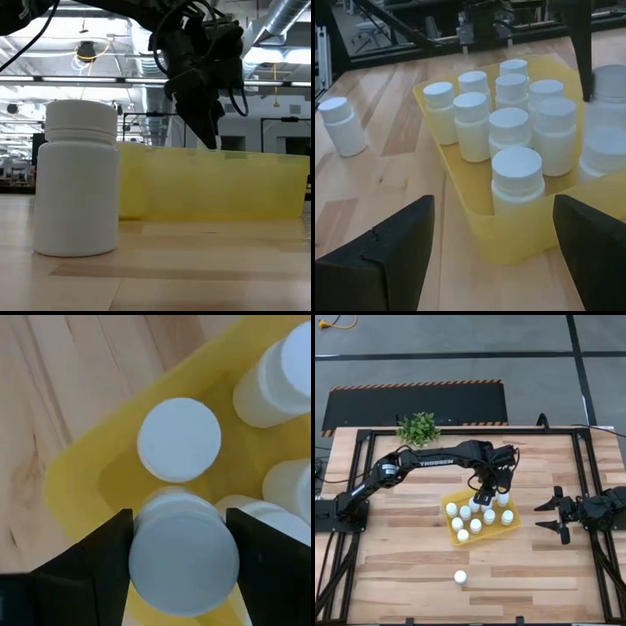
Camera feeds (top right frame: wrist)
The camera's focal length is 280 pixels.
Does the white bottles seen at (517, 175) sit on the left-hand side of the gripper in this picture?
no
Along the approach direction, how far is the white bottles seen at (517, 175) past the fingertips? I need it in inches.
3.0 in
